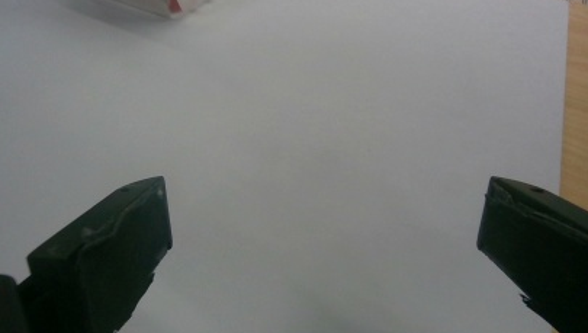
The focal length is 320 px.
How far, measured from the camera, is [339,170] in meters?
0.201

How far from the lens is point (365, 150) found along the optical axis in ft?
0.695

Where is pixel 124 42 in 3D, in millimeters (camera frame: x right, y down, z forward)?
(-155, -113, 287)

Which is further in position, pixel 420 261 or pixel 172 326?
pixel 420 261

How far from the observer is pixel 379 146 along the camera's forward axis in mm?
214

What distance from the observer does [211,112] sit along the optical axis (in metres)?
0.232

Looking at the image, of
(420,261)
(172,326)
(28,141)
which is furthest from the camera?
(28,141)

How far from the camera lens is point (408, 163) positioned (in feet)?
0.674

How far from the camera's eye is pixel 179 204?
185 mm

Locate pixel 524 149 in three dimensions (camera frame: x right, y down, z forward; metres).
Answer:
(0.160, -0.012, 0.216)

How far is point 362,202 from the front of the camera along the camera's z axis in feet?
0.612

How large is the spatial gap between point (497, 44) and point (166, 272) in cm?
33.4

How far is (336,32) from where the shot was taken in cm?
30.2

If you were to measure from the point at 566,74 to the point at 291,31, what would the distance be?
0.253m

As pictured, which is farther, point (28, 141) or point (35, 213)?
point (28, 141)

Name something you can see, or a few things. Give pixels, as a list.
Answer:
- pouch [160, 2]

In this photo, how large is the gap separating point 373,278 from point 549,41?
306 millimetres

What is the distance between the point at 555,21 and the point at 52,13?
51.4 cm
